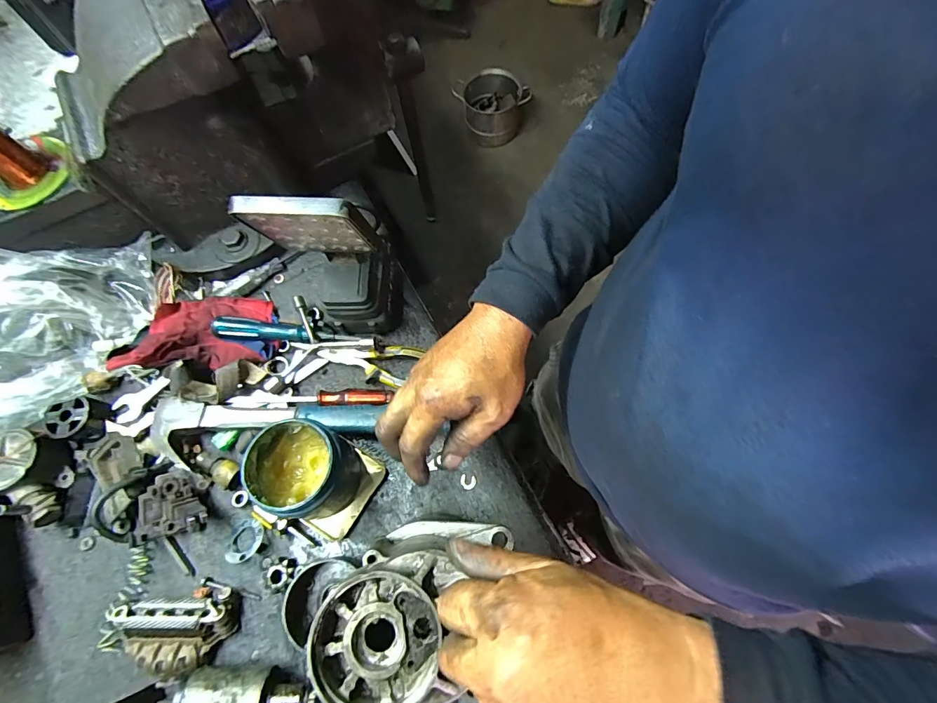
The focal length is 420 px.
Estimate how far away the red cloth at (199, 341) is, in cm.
49.4
